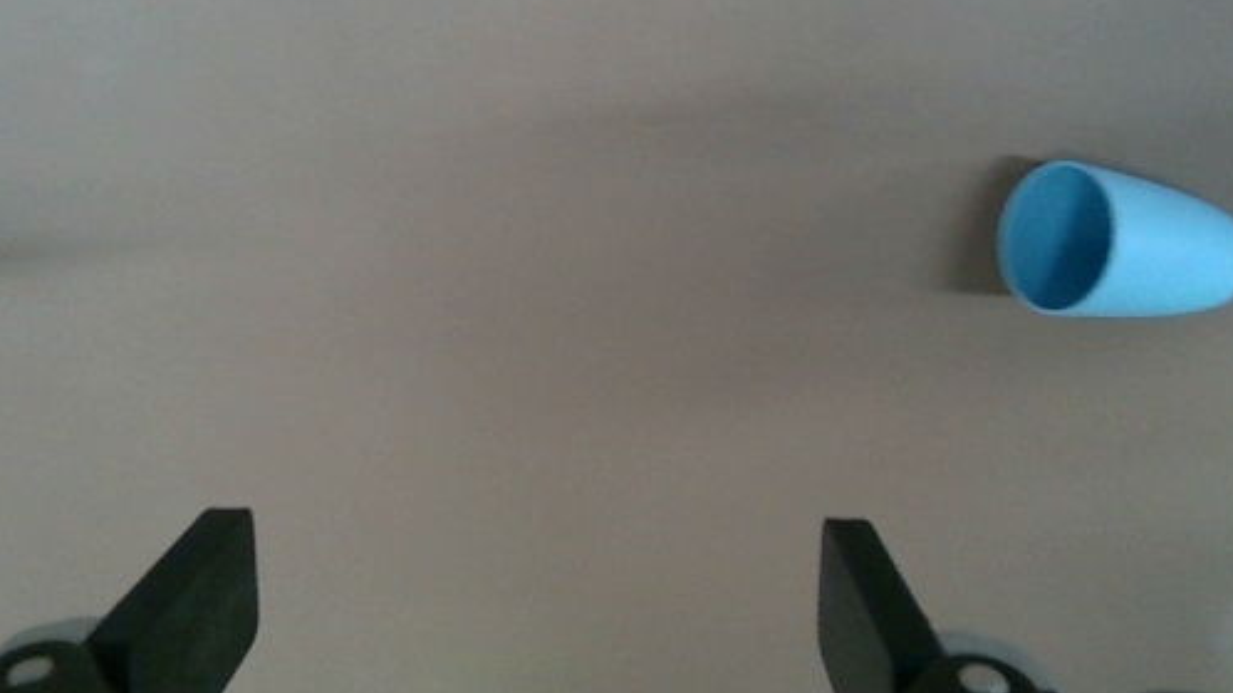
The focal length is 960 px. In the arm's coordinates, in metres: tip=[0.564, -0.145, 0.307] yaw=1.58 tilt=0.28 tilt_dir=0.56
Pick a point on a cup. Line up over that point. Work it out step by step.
Cup: at (1182, 271)
Spot straight below the gripper: (475, 132)
Error right in the picture ≈ 0.342 m
Error up in the picture ≈ -0.077 m
Picture right, in the arm's axes = (cos(yaw), sin(yaw)) = (cos(1.58), sin(1.58)) = (-0.009, 1.000)
Picture up, in the arm's axes = (-sin(yaw), cos(yaw)) = (-1.000, -0.009)
Move = error right * picture right + error up * picture up = 0.342 * (-0.009, 1.000) + (-0.077) * (-1.000, -0.009) = (0.074, 0.343) m
Goal = tip + move = (0.564, -0.145) + (0.074, 0.343) = (0.638, 0.198) m
Length of the move = sqrt(0.074^2 + 0.343^2) = 0.351 m
Already lined up (within 0.02 m)? 0.351 >= 0.02, so no
